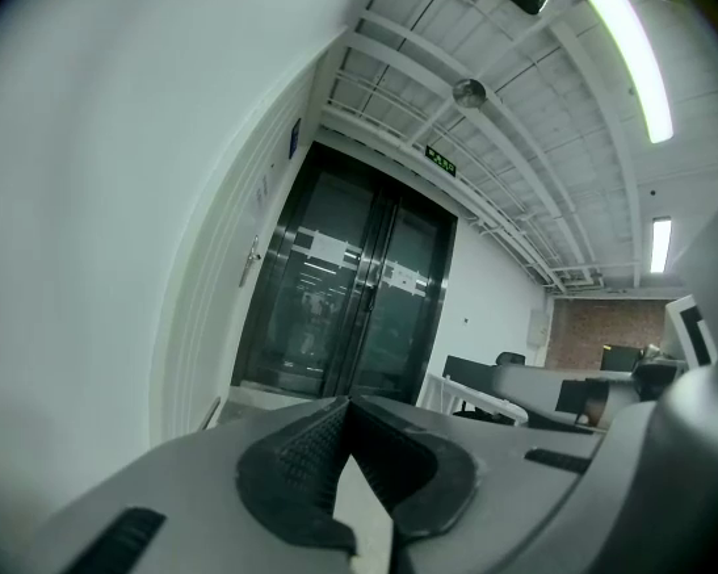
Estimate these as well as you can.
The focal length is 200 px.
I'm trying to tell which is farther from the camera, the door handle seen at (251, 260) or the spot at (473, 271).
I'd go with the spot at (473, 271).

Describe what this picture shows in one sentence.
A wide-angle view over a gripper with black fingers shows an office-like room with dark-framed glass double doors, white walls, desks on the right and a white ceiling with exposed beams and pipes.

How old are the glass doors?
Can't tell from the photo.

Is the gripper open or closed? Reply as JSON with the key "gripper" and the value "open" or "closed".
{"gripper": "closed"}

How distant is the door handle seen at (251, 260) from the spot at (498, 289)? Give it in meters.
2.99 meters

